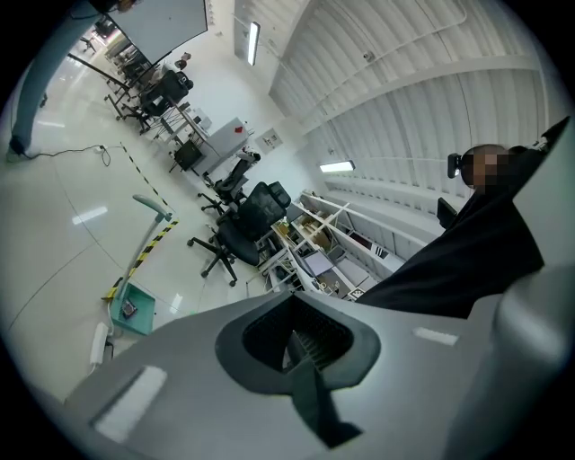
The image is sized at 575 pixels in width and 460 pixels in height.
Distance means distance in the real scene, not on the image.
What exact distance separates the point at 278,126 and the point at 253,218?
3231 mm

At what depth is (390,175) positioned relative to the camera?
215.5 centimetres

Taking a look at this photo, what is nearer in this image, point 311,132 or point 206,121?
point 206,121

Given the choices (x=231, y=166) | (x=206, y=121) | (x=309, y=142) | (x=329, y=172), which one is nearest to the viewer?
(x=206, y=121)

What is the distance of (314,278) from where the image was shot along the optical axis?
1360 mm

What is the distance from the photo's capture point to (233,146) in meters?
2.81

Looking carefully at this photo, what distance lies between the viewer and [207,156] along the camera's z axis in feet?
8.73

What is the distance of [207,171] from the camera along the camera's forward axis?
2984 millimetres

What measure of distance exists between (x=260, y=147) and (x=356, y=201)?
2938mm

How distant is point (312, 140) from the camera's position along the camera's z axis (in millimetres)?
3564

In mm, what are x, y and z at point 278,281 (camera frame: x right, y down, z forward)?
(-190, 879, 2143)

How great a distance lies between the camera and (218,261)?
1.50 m

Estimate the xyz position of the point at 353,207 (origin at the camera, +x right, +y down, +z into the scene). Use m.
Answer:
(1.675, -0.562, 3.340)

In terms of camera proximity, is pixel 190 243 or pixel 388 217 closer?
pixel 190 243

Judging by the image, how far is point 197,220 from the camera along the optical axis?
64.96 inches

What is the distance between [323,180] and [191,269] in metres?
4.38

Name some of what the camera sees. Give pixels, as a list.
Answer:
- dustpan (133, 310)

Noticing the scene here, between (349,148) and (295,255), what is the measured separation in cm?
269.6
